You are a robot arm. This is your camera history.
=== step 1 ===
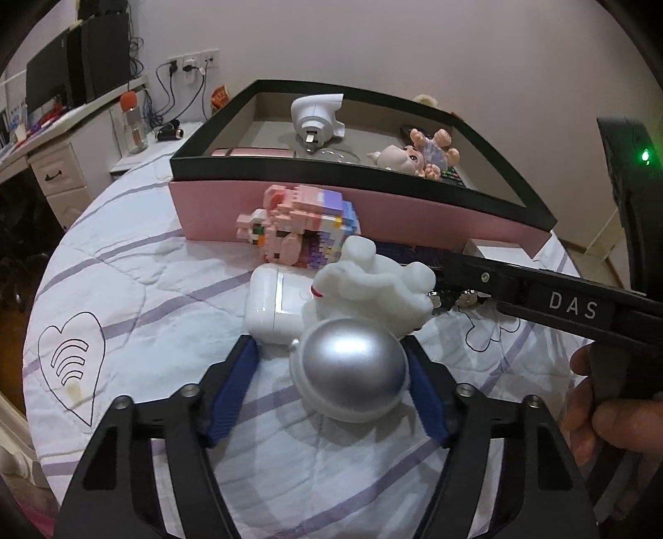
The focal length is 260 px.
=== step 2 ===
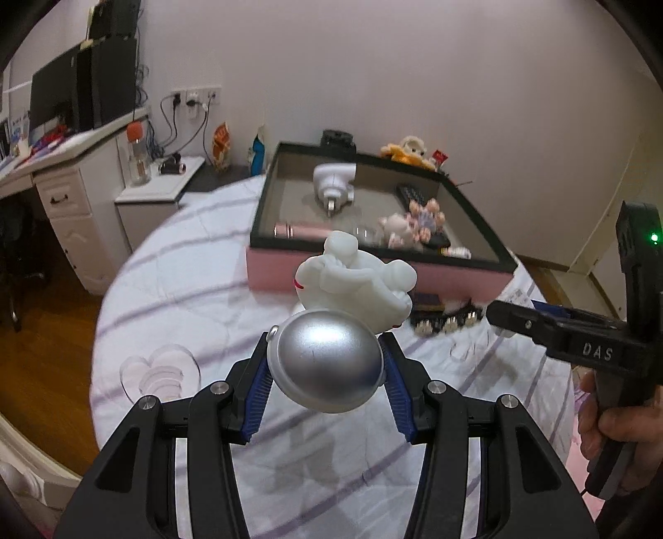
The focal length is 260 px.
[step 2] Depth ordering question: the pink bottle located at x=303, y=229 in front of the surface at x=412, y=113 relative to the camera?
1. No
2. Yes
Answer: 2.
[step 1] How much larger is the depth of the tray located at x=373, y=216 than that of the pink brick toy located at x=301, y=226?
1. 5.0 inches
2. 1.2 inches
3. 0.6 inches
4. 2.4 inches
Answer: 2.
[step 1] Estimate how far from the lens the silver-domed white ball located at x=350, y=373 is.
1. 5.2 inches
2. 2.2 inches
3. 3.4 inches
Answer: 3.
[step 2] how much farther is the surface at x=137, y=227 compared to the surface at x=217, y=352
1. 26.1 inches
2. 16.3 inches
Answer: 1.
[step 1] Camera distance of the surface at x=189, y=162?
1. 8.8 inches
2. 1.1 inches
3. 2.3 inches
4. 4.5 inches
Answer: 4.
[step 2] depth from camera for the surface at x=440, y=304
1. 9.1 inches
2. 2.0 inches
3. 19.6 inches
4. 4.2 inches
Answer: 1.
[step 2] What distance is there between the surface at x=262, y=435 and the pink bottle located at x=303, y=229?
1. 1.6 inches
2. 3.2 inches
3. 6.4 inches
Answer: 3.
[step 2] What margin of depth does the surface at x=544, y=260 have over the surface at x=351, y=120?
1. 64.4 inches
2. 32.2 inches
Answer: 2.
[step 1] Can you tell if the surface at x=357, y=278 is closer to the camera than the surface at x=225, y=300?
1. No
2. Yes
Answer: 2.
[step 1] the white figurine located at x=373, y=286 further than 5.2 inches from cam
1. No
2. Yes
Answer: 1.
